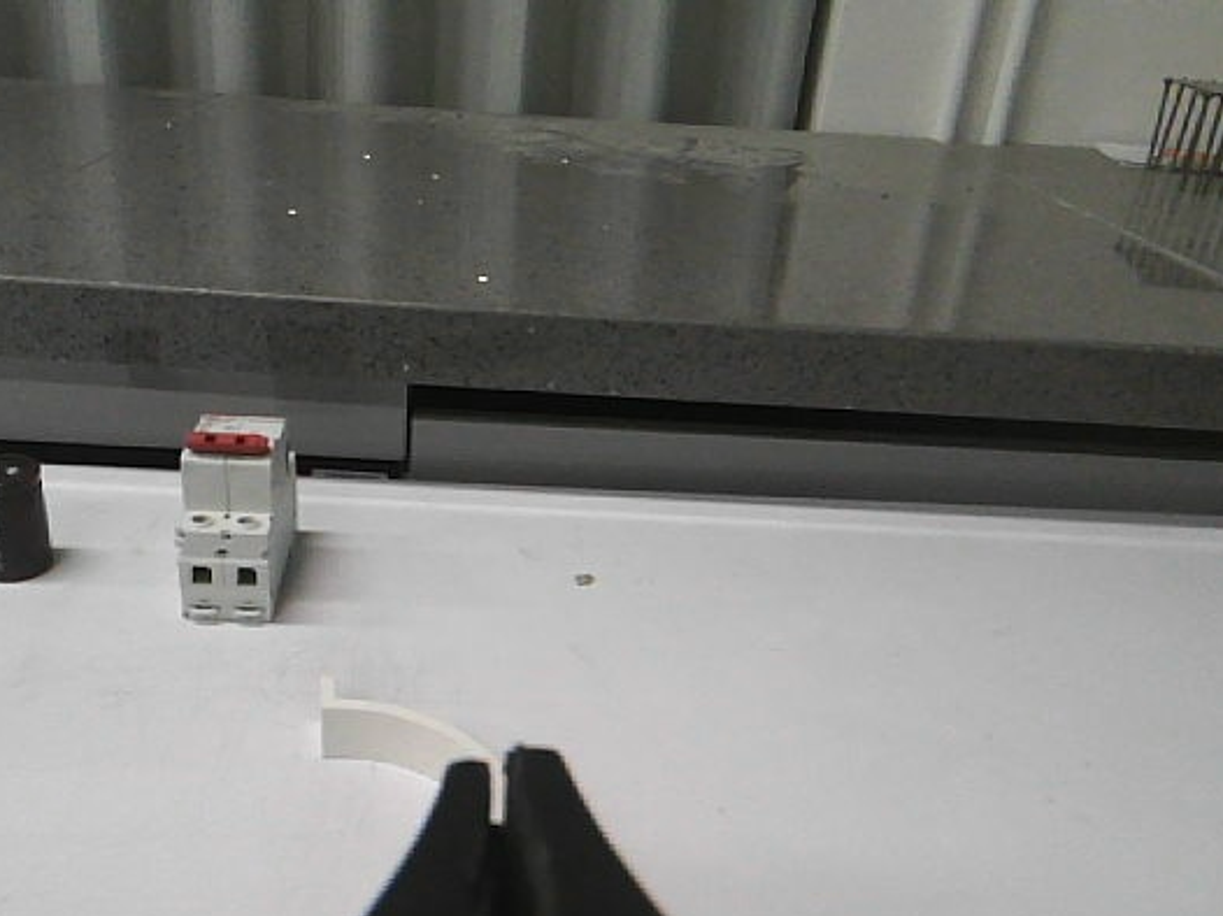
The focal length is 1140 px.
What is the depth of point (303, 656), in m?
0.450
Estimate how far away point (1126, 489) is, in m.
0.612
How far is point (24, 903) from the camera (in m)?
0.334
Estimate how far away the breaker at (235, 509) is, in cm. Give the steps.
Real span ≈ 8.3 cm
Edges: (235, 417), (235, 621)
Apparent span = 621 - 417 = 204 px
Distance = focal length * real span / apparent span = 1140 * 8.3 / 204 = 46.4 cm
